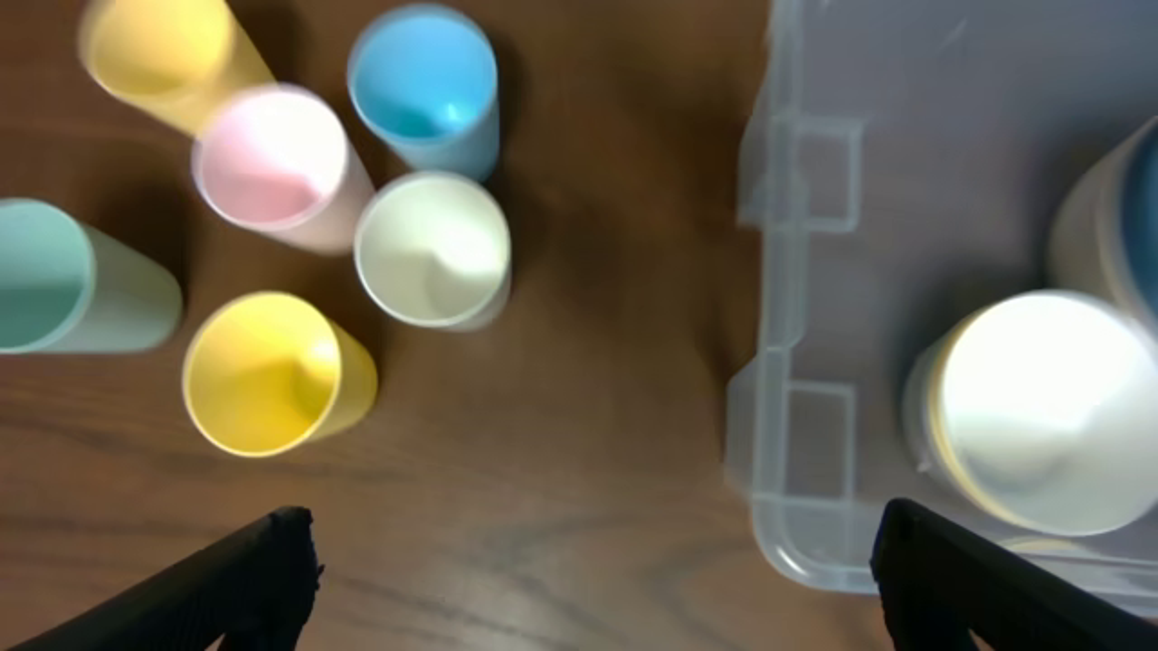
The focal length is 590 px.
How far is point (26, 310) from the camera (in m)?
0.310
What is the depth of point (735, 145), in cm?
39.0
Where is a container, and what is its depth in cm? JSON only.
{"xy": [943, 107], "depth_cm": 39.1}
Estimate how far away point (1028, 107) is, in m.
0.389
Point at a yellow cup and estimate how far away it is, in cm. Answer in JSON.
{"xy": [279, 378], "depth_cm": 34.6}
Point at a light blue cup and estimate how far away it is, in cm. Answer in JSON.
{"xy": [91, 299], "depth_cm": 28.9}
